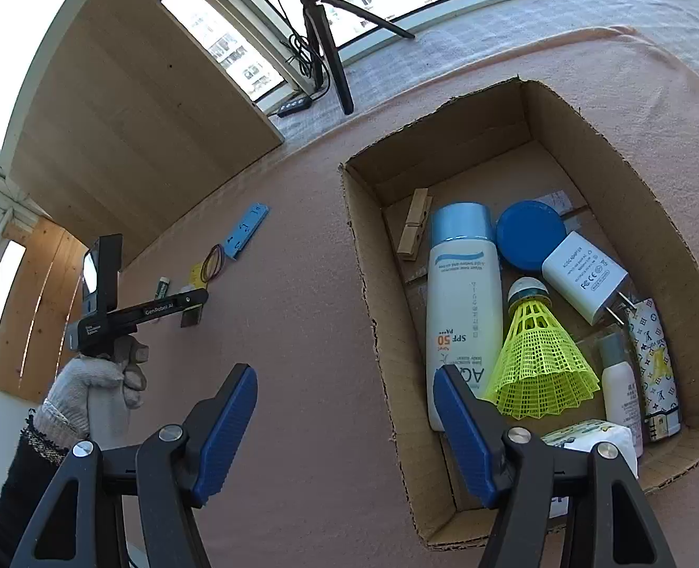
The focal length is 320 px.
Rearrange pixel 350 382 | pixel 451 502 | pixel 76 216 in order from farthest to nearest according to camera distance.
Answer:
1. pixel 76 216
2. pixel 350 382
3. pixel 451 502

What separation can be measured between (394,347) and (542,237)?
0.119m

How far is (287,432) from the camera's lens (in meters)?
0.246

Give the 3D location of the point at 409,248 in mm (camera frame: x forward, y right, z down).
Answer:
(230, 43, -25)

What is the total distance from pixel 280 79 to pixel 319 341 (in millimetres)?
482

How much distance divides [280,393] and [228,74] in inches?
16.09

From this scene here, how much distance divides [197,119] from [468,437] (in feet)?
1.638

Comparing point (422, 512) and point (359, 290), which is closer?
point (422, 512)

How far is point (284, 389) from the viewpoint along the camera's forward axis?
26.5 cm

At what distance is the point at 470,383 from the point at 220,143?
462 millimetres

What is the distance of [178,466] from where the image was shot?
0.062 metres

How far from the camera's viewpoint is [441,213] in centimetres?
21.0

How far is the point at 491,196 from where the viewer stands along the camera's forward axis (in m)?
0.227

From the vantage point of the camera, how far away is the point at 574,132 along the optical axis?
0.159m

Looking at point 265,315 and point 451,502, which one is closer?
point 451,502

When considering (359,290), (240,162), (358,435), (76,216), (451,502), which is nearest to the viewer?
(451,502)

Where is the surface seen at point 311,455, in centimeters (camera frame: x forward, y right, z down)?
(22.7, -2.9, 13.4)

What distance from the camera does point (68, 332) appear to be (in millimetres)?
236

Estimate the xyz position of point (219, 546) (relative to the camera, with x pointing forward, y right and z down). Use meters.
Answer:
(0.228, -0.131, 0.267)

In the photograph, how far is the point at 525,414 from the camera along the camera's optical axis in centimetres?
15.5

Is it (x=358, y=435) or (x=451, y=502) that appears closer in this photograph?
(x=451, y=502)

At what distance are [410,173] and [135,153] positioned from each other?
46.4 centimetres

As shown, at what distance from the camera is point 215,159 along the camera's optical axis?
455 mm
